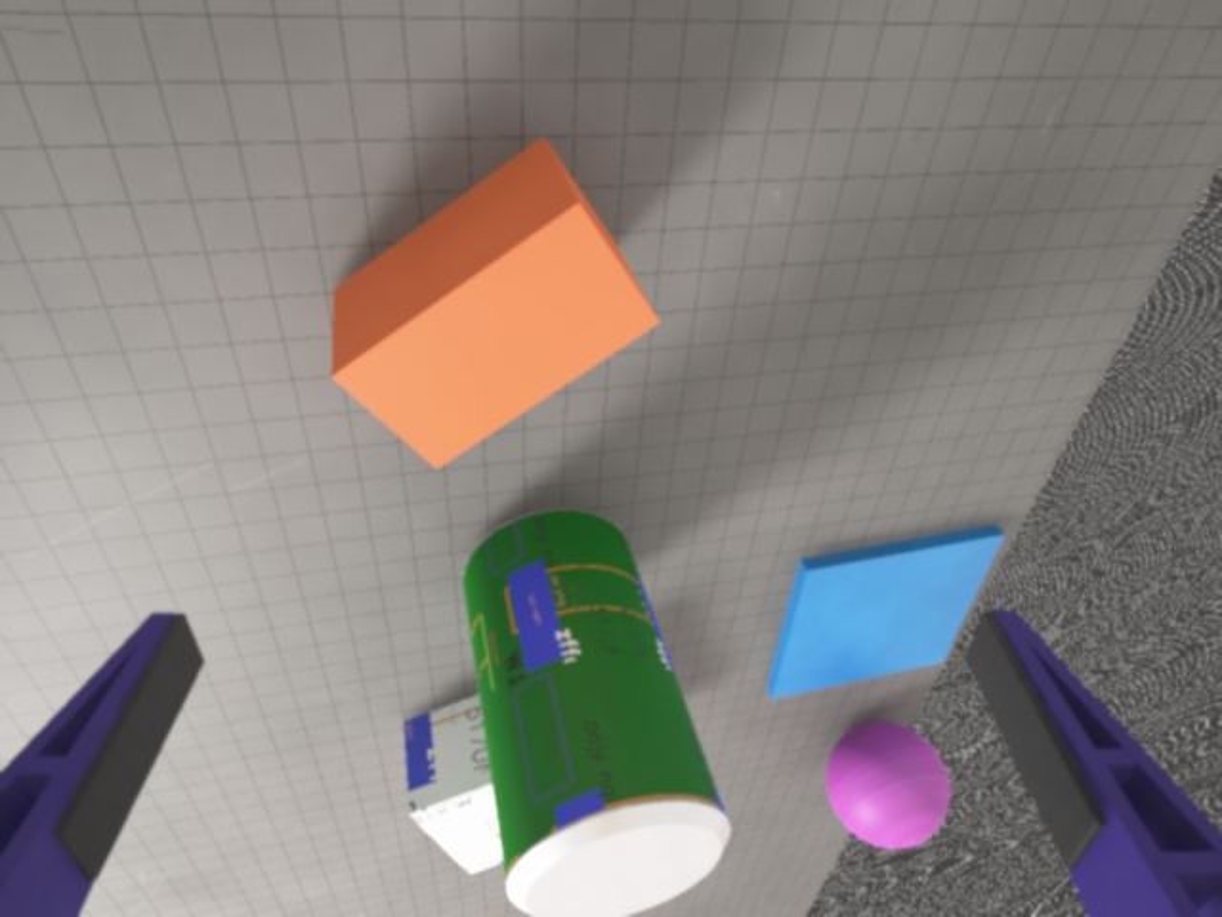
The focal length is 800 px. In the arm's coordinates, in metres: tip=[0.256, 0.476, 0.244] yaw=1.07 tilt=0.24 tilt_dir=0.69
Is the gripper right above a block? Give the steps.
Block: at (485, 308)
Spot straight below the gripper: (460, 172)
Offset right in the image ~ 0.000 m
Offset up in the image ~ -0.016 m
Image right, in the arm's axes = (cos(yaw), sin(yaw)) = (cos(1.07), sin(1.07)) = (0.480, 0.877)
Image up, in the arm's axes = (-sin(yaw), cos(yaw)) = (-0.877, 0.480)
Move = offset right * image right + offset up * image up = 0.000 * (0.480, 0.877) + (-0.016) * (-0.877, 0.480) = (0.014, -0.008) m
Target = tip + move = (0.256, 0.476) + (0.014, -0.008) = (0.270, 0.468) m
Distance to move = sqrt(0.014**2 + (-0.008)**2) = 0.016 m
Lined up (within 0.02 m)? 0.016 < 0.02, so yes
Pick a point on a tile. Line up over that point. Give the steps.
Tile: at (879, 608)
Spot straight below the gripper: (460, 172)
Offset right in the image ~ 0.176 m
Offset up in the image ~ -0.223 m
Image right, in the arm's axes = (cos(yaw), sin(yaw)) = (cos(1.07), sin(1.07)) = (0.480, 0.877)
Image up, in the arm's axes = (-sin(yaw), cos(yaw)) = (-0.877, 0.480)
Move = offset right * image right + offset up * image up = 0.176 * (0.480, 0.877) + (-0.223) * (-0.877, 0.480) = (0.280, 0.047) m
Target = tip + move = (0.256, 0.476) + (0.280, 0.047) = (0.536, 0.523) m
Distance to move = sqrt(0.280**2 + 0.047**2) = 0.284 m
Lined up before moving (within 0.02 m)? 0.284 >= 0.02, so no
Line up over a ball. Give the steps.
Ball: at (888, 786)
Spot straight below the gripper: (460, 172)
Offset right in the image ~ 0.187 m
Offset up in the image ~ -0.326 m
Image right, in the arm's axes = (cos(yaw), sin(yaw)) = (cos(1.07), sin(1.07)) = (0.480, 0.877)
Image up, in the arm's axes = (-sin(yaw), cos(yaw)) = (-0.877, 0.480)
Move = offset right * image right + offset up * image up = 0.187 * (0.480, 0.877) + (-0.326) * (-0.877, 0.480) = (0.376, 0.008) m
Target = tip + move = (0.256, 0.476) + (0.376, 0.008) = (0.632, 0.484) m
Distance to move = sqrt(0.376**2 + 0.008**2) = 0.376 m
Lined up before moving (within 0.02 m)? 0.376 >= 0.02, so no
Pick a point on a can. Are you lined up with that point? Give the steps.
Can: at (585, 723)
Spot straight below the gripper: (460, 172)
Offset right in the image ~ 0.012 m
Offset up in the image ~ -0.124 m
Image right, in the arm's axes = (cos(yaw), sin(yaw)) = (cos(1.07), sin(1.07)) = (0.480, 0.877)
Image up, in the arm's axes = (-sin(yaw), cos(yaw)) = (-0.877, 0.480)
Move = offset right * image right + offset up * image up = 0.012 * (0.480, 0.877) + (-0.124) * (-0.877, 0.480) = (0.115, -0.049) m
Target = tip + move = (0.256, 0.476) + (0.115, -0.049) = (0.371, 0.427) m
Distance to move = sqrt(0.115**2 + (-0.049)**2) = 0.125 m
Lined up (within 0.02 m)? 0.125 >= 0.02, so no
